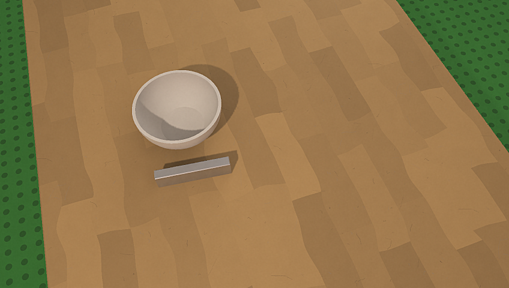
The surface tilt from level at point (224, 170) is 90°.
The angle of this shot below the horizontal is 60°.
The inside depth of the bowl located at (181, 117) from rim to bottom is 4.1cm.
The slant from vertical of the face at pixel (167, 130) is 90°.
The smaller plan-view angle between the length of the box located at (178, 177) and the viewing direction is 79°.
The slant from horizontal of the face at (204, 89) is 71°.
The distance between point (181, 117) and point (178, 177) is 8.4cm.
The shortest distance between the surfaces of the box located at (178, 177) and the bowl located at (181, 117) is 1.7cm.
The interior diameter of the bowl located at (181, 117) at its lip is 9.1cm.
